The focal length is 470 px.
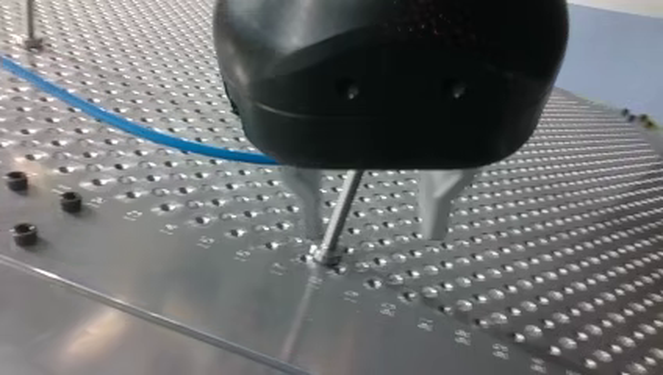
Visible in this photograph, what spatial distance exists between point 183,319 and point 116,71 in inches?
10.41

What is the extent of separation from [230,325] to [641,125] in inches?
30.33

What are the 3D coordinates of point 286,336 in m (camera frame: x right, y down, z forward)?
(-0.021, 0.061, 0.209)

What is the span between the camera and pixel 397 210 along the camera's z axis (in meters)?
0.325

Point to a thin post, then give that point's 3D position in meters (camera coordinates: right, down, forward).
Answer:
(341, 205), at (0.003, 0.004, 0.244)

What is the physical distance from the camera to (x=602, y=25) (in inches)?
43.31

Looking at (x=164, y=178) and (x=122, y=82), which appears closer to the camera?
(x=164, y=178)

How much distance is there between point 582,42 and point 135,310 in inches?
46.48

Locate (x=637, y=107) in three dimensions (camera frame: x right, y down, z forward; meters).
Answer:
(0.653, -0.198, 1.031)

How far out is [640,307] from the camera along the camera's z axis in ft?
1.024

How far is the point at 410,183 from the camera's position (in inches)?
14.29

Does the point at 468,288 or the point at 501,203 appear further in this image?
the point at 501,203

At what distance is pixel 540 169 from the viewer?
18.35 inches

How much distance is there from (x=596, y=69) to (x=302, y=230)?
1.050m

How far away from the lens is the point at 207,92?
395 millimetres

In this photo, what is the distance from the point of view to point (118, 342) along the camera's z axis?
0.184 metres

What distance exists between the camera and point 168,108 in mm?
352
